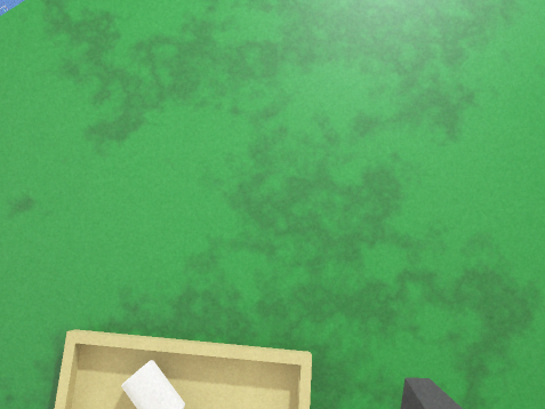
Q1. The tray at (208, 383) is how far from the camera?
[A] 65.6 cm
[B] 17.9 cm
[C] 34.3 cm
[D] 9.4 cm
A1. C

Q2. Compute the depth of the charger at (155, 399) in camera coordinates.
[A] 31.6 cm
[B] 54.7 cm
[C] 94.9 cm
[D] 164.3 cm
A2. A

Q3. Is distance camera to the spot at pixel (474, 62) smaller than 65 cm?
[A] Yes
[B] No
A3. A

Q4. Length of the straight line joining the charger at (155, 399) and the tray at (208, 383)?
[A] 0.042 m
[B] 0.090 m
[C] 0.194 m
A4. A

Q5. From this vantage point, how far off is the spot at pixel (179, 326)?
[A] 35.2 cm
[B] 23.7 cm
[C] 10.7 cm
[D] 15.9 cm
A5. A

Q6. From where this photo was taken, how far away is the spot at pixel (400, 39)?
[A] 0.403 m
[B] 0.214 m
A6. A

